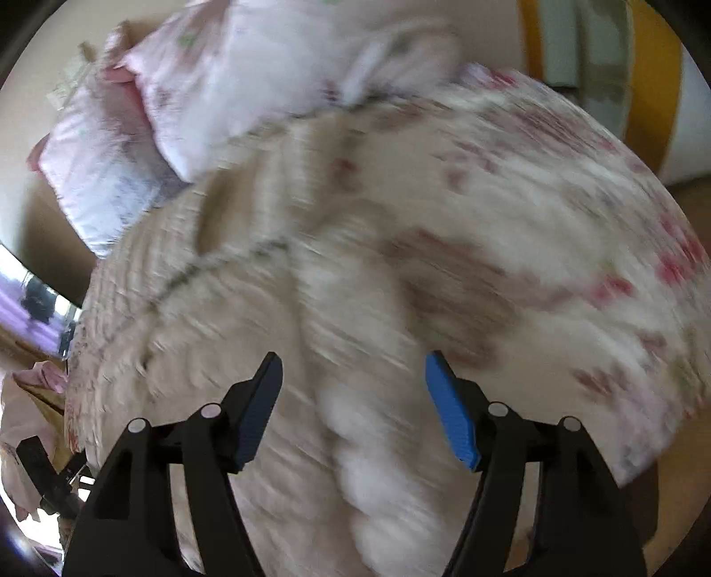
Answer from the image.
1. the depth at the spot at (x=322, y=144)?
293 millimeters
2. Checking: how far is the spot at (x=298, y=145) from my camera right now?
318 millimeters
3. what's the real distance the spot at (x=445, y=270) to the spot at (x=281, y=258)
129 millimeters
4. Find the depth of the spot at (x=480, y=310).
164 millimeters
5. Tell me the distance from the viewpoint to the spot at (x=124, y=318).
287 millimeters
